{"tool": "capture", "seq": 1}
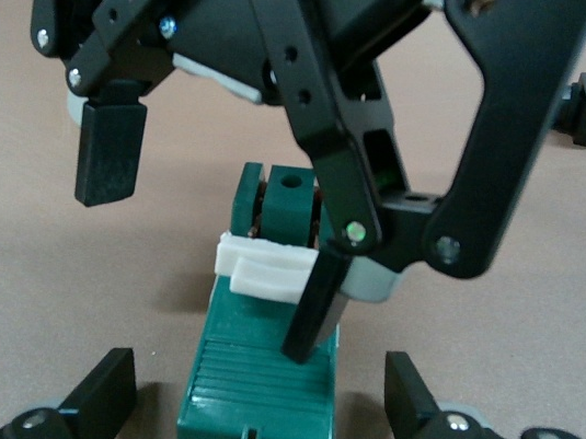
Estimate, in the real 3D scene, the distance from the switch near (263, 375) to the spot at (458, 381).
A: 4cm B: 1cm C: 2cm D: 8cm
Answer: D
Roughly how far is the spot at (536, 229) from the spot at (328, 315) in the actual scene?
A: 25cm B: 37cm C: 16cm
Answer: C
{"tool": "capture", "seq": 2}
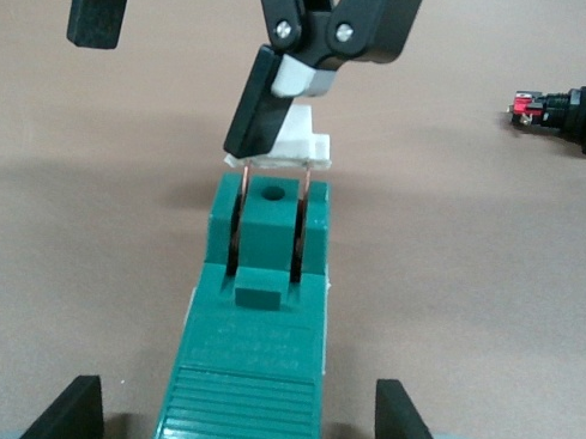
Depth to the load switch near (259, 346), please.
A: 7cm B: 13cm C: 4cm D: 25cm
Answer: B
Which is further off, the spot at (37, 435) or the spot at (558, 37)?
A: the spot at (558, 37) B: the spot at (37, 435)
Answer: A
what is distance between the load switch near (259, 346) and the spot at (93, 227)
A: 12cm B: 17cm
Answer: A
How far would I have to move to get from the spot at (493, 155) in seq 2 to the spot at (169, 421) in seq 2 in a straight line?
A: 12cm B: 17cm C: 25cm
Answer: C
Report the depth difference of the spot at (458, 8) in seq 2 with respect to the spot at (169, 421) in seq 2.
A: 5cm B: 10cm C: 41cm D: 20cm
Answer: C
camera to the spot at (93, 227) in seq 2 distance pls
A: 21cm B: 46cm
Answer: A
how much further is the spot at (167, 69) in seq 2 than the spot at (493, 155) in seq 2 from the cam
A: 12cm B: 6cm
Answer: B
